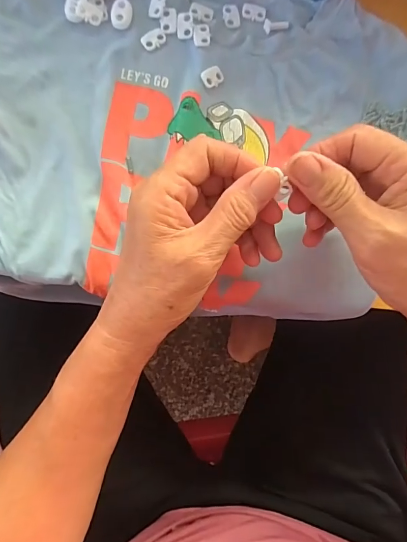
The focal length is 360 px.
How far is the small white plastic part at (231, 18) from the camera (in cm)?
28.0
